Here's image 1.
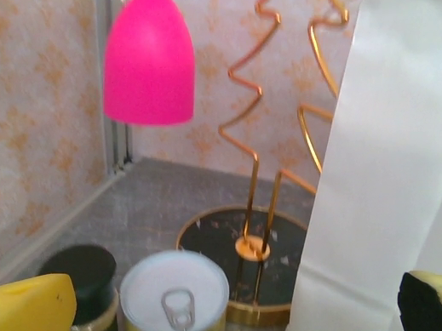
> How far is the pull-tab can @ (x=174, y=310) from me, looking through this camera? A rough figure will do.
approximately 22 cm
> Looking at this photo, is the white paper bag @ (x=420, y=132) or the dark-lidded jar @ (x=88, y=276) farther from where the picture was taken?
the dark-lidded jar
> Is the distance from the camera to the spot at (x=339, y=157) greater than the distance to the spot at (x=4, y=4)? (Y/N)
N
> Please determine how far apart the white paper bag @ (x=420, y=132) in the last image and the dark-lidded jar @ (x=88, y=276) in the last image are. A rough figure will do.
approximately 18 cm
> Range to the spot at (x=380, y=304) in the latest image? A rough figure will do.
approximately 17 cm
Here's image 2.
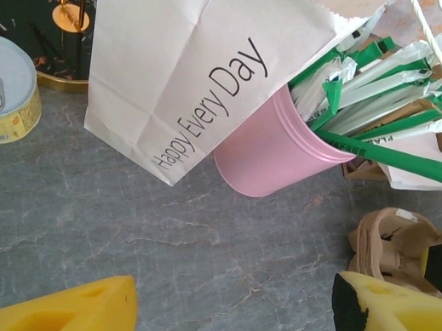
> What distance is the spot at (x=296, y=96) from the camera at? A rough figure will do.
approximately 26 cm
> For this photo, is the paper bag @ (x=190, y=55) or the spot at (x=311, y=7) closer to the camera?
the spot at (x=311, y=7)
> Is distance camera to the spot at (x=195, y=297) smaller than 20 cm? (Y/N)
N
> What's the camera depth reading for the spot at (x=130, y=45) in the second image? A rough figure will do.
approximately 21 cm
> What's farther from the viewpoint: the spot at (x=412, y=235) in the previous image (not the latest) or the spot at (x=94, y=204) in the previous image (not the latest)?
the spot at (x=94, y=204) in the previous image (not the latest)
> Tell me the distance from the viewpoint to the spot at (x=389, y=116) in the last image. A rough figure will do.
approximately 28 cm
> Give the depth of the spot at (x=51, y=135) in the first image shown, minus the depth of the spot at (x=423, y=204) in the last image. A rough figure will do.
-9 cm
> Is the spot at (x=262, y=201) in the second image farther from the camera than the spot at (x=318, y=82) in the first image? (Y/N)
N
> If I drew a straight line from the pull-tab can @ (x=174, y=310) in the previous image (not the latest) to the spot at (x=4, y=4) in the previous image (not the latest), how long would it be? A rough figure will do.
approximately 34 cm
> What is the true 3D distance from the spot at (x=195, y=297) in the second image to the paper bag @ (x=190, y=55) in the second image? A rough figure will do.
approximately 25 cm
